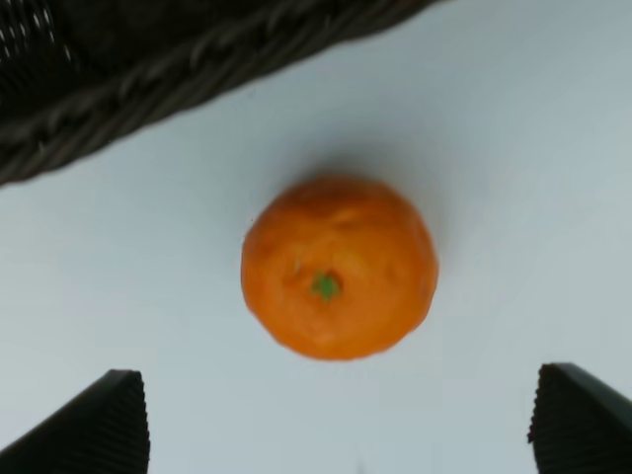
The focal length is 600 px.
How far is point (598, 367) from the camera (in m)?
0.252
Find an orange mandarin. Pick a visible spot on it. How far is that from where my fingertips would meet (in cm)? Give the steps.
Where the fingertips would meet: at (336, 387), depth ≈ 12.4 cm
Orange mandarin: at (338, 267), depth ≈ 20.3 cm
Ahead = object depth - fingertip depth = 20.3 - 12.4 = 7.9 cm
Right of the fingertips ≈ 0.3 cm
Down from the fingertips ≈ -2.1 cm
Distance = √(ahead² + right² + down²) = √(7.9² + 0.3² + (-2.1)²) = 8.2 cm
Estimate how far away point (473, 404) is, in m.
0.264
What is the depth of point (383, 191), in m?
0.229
